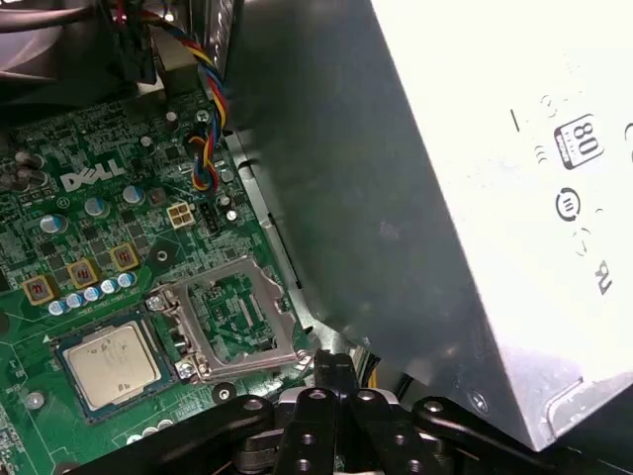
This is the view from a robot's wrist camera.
How much further from the camera does the spot at (x=135, y=236) appear to be than the spot at (x=470, y=444) (millimeters)? Tell me briefly.
I'd say 85 mm.
Camera-to-metal-framed socket at (x=235, y=319) range (millimeters)? Tell me briefly.
197 mm, roughly.
So how far is the metal-framed socket at (x=235, y=319) from the spot at (x=508, y=218) (millimeters)? Tell me briefly.
About 152 mm, straight-line.
Compare the spot at (x=190, y=340) with the spot at (x=617, y=282): which one is closer to the camera? Tell me briefly.
The nearer one is the spot at (x=617, y=282).
I'd like the distance from the camera to the spot at (x=543, y=87). Report lengths in millimeters. Tell me briefly.
74 mm.
Do you think the spot at (x=436, y=343) or the spot at (x=508, y=218) is closer to the camera? Tell me briefly.
The spot at (x=508, y=218) is nearer the lens.
Tell me how far it is between the spot at (x=135, y=236) and the spot at (x=617, y=282). Report lengths in millimeters. Tell me briefly.
Roughly 180 mm.
